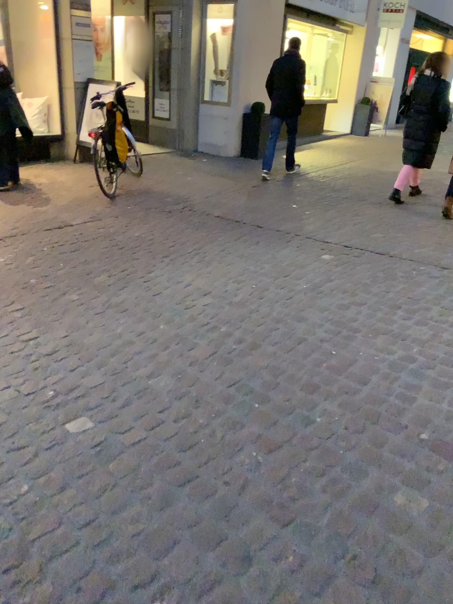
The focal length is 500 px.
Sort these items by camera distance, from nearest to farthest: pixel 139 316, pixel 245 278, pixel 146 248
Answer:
pixel 139 316 → pixel 245 278 → pixel 146 248

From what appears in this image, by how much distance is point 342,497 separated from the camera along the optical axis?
163 centimetres

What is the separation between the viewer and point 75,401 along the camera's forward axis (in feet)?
6.94

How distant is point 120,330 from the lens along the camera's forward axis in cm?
275

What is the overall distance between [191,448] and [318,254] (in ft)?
8.08

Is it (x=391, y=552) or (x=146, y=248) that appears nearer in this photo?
(x=391, y=552)

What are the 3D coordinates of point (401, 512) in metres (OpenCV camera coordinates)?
(0.55, 0.68, 1.58)

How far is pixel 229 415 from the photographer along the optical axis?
2033 mm

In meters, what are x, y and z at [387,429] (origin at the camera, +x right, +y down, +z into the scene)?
(0.63, 0.52, 1.95)

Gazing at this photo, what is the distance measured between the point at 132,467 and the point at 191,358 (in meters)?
0.79

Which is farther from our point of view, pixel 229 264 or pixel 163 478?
pixel 229 264

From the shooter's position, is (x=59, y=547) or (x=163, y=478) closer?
(x=59, y=547)

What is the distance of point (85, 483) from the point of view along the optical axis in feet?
5.49

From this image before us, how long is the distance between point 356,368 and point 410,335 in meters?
0.49

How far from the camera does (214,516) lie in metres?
1.55

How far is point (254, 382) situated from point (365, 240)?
2496mm

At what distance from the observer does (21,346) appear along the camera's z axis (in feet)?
8.38

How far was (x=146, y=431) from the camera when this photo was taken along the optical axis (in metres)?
1.93

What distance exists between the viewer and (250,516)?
1.55 metres

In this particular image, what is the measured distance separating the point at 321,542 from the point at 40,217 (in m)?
4.34

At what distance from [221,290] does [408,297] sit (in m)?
1.19

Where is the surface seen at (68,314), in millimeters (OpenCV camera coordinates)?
(-926, 109, 2941)

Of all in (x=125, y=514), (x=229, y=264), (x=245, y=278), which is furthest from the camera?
(x=229, y=264)
